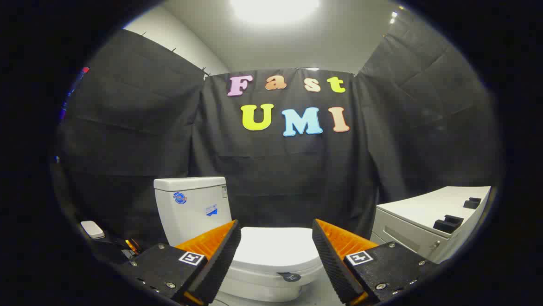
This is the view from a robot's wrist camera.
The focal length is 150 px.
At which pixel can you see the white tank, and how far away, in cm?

193,205, 46.5 cm

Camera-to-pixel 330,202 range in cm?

116.3 cm

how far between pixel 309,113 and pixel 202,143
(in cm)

108.8 cm

